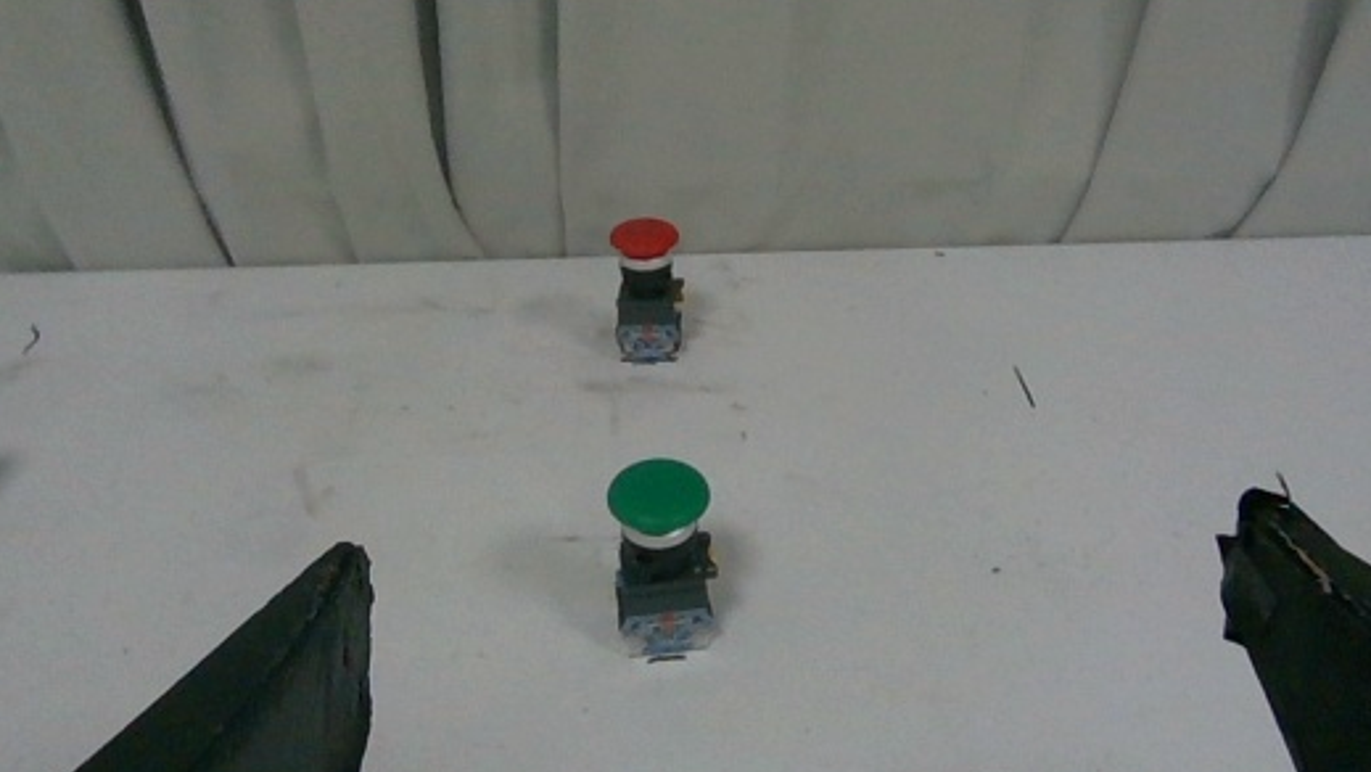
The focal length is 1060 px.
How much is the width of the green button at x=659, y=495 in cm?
~3.7 cm
